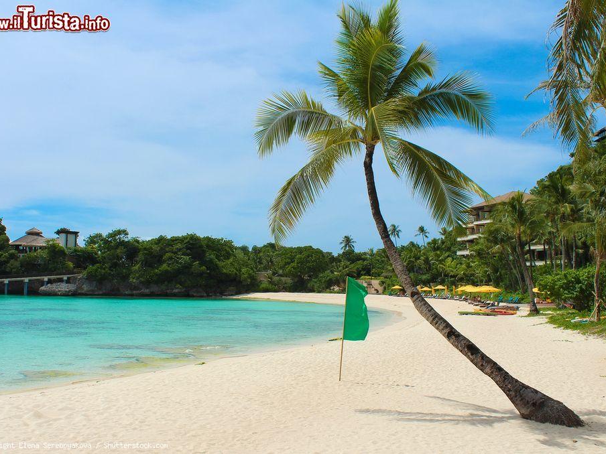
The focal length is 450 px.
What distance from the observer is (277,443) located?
5.61 m

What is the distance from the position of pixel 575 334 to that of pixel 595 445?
11.9 meters

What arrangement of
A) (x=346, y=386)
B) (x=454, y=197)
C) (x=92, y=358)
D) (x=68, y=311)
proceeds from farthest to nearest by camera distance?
(x=68, y=311)
(x=92, y=358)
(x=346, y=386)
(x=454, y=197)

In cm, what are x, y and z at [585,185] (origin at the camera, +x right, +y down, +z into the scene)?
(1134, -168, 1794)

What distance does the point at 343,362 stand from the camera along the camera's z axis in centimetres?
1186

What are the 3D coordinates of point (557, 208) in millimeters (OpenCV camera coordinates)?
(18244, -1323, 32090)

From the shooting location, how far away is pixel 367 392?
855 cm

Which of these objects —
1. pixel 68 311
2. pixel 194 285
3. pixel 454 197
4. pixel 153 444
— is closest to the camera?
pixel 153 444

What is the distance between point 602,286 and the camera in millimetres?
18030

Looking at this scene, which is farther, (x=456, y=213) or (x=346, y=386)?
(x=346, y=386)

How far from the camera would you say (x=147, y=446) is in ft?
18.2

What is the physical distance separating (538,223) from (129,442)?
27174 mm

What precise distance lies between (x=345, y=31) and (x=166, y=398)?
7.20 metres

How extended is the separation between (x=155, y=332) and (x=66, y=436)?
1815 centimetres

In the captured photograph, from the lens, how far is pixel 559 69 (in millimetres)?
6725

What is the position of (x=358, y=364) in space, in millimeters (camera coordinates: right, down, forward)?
(1445, 3552, 11595)

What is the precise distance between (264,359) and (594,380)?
784cm

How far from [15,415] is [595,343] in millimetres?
14366

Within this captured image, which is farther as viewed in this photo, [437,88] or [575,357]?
[575,357]

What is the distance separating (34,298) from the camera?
59375 mm

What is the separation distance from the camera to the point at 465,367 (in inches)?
421

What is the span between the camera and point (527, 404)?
6054mm

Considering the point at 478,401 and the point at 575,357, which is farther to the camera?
the point at 575,357
